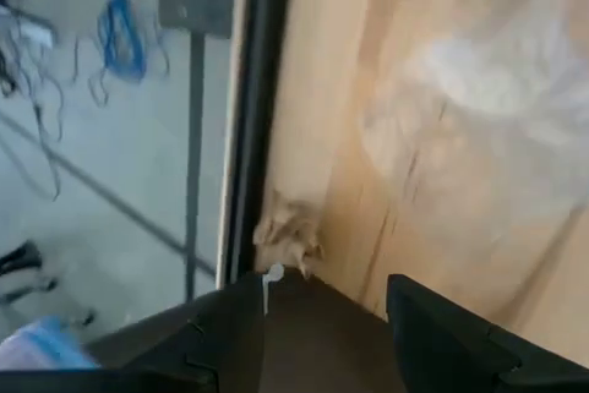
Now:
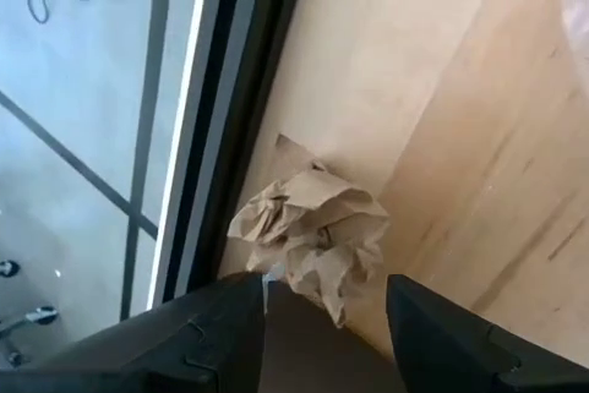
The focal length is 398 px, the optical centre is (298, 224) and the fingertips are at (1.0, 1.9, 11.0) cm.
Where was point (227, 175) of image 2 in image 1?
[250, 215]
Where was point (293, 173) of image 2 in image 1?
[279, 209]
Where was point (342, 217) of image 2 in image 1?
[300, 226]
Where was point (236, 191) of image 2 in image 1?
[257, 223]
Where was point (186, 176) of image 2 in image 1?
[230, 220]
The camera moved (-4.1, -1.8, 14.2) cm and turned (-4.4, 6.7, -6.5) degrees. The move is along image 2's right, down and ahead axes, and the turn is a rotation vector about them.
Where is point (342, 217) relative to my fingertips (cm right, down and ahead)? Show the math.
Match in image 1: (300, 226)
Lens distortion: small
Corrected for the turn = (300, 226) rotated by (4.4, -6.7, 6.5) degrees = (255, 193)
Parallax in x = 255 - 342 = -87 px
Pixels from centre = 255 - 298 = -43 px
Depth = (focal length * move right - pixels from centre * move ahead) / parallax = (398 * (-4.1) - (-43) * 14.2) / (-87) = (-1631.8 - (-610.6)) / (-87) = -1021.2 / (-87) = 11.7 cm
Right of the camera = (x - centre x) * depth / focal length = (342 - 298) * 11.7 / 398 = 1.3 cm
Down from the camera = (y - centre y) * depth / focal length = (217 - 224) * 11.7 / 398 = -0.2 cm
From the fingertips = (right, down, depth) - fingertips = (1.3, -0.2, 11.7) - (1.0, 1.9, 11.0) = (0.3, -2.1, 0.7) cm
Between the fingers? maybe
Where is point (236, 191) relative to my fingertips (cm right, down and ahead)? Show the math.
Match in image 1: (257, 223)
Lens distortion: small
Corrected for the turn = (257, 223) rotated by (4.4, -6.7, 6.5) degrees = (211, 185)
Parallax in x = 211 - 236 = -25 px
Pixels from centre = 211 - 298 = -87 px
Depth = (focal length * move right - pixels from centre * move ahead) / parallax = (398 * (-4.1) - (-87) * 14.2) / (-25) = (-1631.8 - (-1235.4)) / (-25) = -396.4 / (-25) = 15.9 cm
Right of the camera = (x - centre x) * depth / focal length = (236 - 298) * 15.9 / 398 = -2.5 cm
Down from the camera = (y - centre y) * depth / focal length = (191 - 224) * 15.9 / 398 = -1.3 cm
From the fingertips = (right, down, depth) - fingertips = (-2.5, -1.3, 15.9) - (1.0, 1.9, 11.0) = (-3.5, -3.2, 4.9) cm
Between the fingers? no
